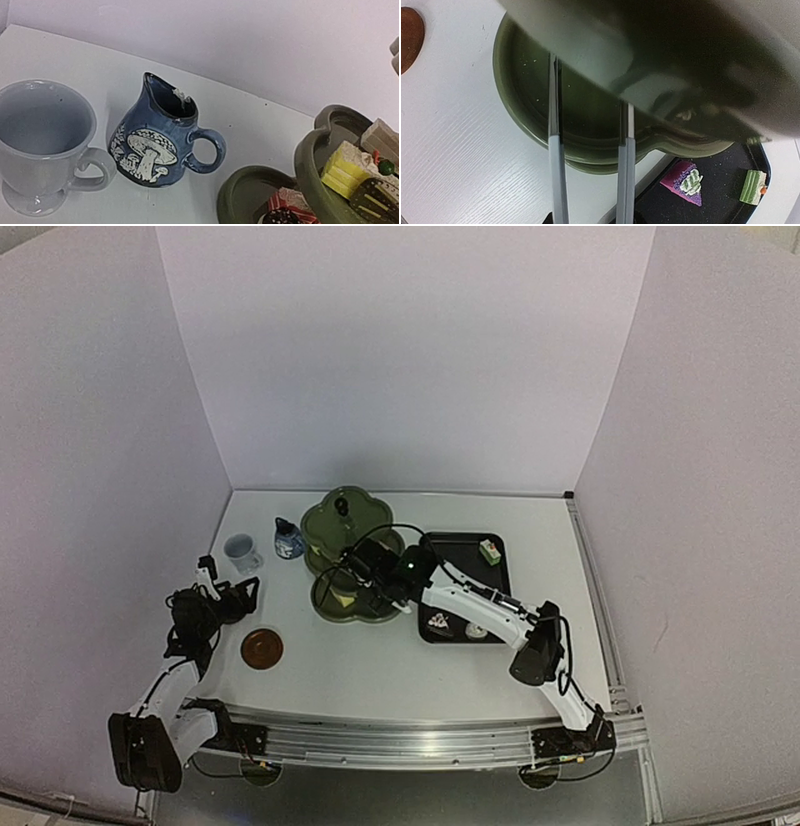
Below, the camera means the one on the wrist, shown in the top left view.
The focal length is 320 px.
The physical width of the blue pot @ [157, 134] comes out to 4.4 in.
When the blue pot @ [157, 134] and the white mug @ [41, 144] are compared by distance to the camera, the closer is the white mug.
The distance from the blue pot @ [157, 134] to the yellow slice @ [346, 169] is 7.0 in.
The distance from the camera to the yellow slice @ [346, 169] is 9.0 in.
